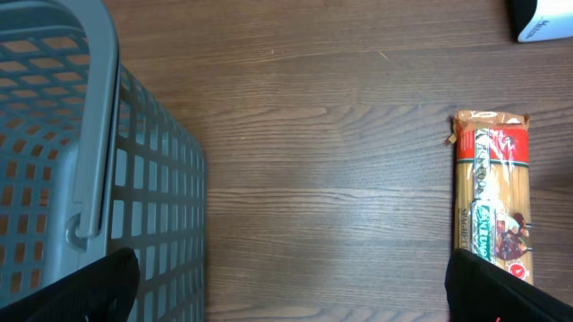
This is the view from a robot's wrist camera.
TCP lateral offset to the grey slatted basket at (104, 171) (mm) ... left 101
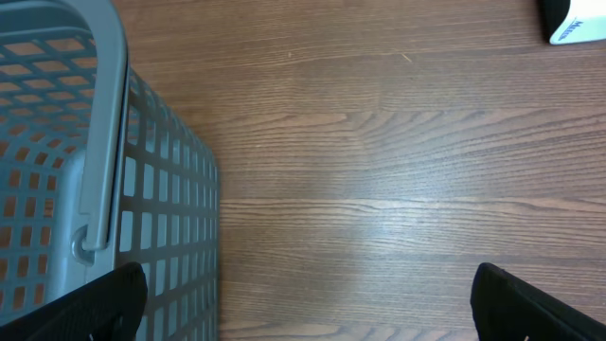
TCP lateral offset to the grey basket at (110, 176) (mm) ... left 100
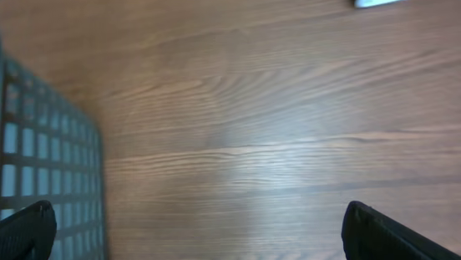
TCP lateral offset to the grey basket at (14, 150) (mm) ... left 157
